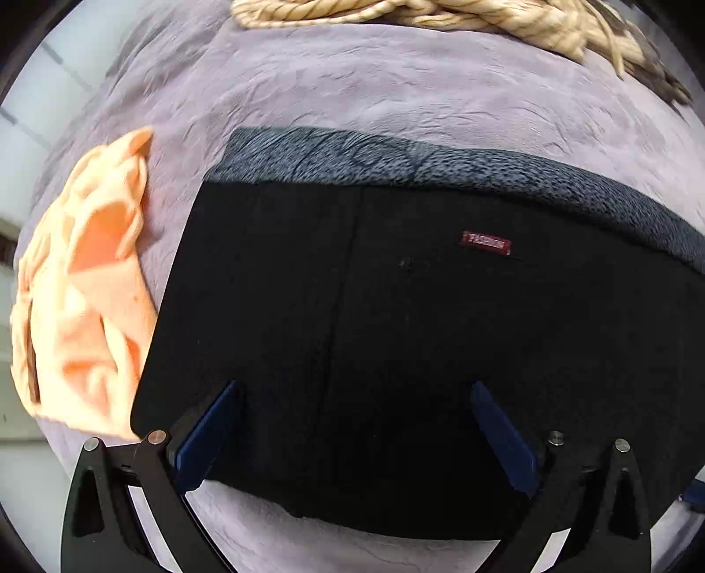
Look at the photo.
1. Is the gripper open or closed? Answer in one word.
Open
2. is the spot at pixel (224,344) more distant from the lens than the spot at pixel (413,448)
Yes
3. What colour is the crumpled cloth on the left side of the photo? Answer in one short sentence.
The crumpled cloth on the left is light orange.
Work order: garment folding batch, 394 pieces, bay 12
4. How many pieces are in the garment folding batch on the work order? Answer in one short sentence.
The batch has 394 pieces.
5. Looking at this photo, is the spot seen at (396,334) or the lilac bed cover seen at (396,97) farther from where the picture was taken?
The lilac bed cover
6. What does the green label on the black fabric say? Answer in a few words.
The label is red; it says FASHION.
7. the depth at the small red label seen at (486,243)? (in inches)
4.8 in
